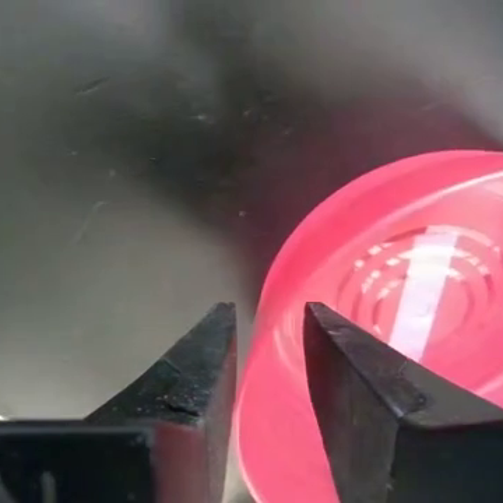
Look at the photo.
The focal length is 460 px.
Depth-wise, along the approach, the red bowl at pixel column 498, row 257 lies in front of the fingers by 0.8 in.
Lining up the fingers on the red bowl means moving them 2.4 in right and 0.4 in up.
